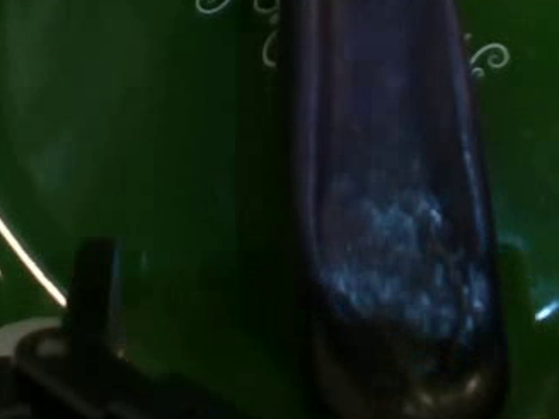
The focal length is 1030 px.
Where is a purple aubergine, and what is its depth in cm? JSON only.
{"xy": [389, 176], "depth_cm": 19.7}
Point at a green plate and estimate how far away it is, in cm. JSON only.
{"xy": [38, 17], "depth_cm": 23.7}
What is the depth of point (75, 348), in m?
0.124
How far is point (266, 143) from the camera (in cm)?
23.0
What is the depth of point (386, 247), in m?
0.195
